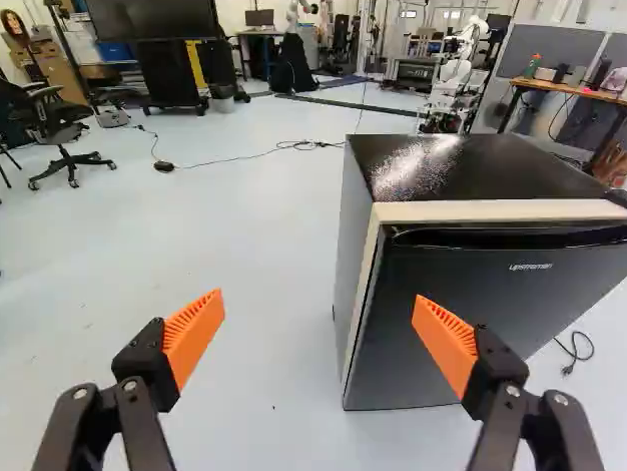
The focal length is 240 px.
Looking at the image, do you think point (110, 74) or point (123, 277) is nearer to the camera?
point (123, 277)

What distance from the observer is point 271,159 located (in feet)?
7.72

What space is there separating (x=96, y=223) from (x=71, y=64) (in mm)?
3285

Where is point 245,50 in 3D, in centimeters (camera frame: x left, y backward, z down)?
(146.8, -540.7, -404.1)

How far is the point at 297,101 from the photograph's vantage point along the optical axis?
441.5cm

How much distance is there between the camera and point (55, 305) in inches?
41.71

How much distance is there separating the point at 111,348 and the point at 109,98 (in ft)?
13.20

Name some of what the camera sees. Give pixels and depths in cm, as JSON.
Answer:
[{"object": "green bottle", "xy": [533, 65], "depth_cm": 210.4}]

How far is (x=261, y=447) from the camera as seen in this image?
66.6 centimetres

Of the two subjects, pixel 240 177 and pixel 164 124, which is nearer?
pixel 240 177

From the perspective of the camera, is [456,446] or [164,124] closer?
[456,446]

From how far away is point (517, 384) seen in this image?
3.94 inches

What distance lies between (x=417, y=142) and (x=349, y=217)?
247mm

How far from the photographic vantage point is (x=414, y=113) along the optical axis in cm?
383.3

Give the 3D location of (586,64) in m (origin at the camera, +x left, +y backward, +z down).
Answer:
(-2.418, -1.960, -1.523)

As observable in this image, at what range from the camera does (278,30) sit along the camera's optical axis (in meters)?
5.00

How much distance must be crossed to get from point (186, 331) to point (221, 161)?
7.957 feet

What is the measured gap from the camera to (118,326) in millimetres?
979
